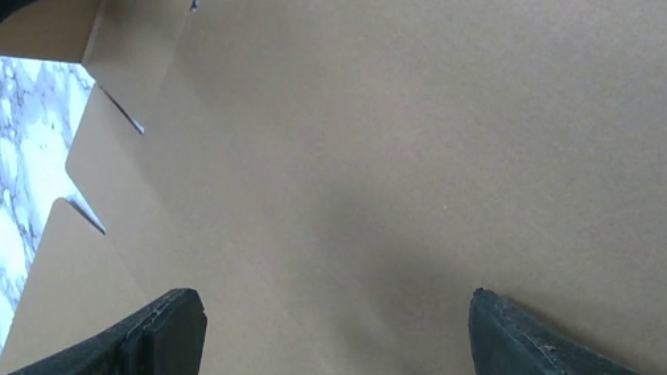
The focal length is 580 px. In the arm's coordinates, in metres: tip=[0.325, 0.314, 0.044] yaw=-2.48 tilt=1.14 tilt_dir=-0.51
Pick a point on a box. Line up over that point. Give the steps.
Box: pixel (559, 106)
Spot straight below the gripper: (402, 300)
Offset right in the image ≈ 0.051 m
Offset up in the image ≈ 0.048 m
Image right, in the arm's axes = (cos(yaw), sin(yaw)) = (cos(-2.48), sin(-2.48)) = (-0.789, -0.614)
Image up, in the arm's axes = (-sin(yaw), cos(yaw)) = (0.614, -0.789)
Move = offset right × image right + offset up × image up = 0.051 × (-0.789, -0.614) + 0.048 × (0.614, -0.789) = (-0.011, -0.069) m
Target = tip + move = (0.325, 0.314) + (-0.011, -0.069) = (0.314, 0.245) m
Distance to move = √((-0.011)² + (-0.069)²) = 0.070 m
Lined up before the move (within 0.02 m)? 0.070 ≥ 0.02, so no
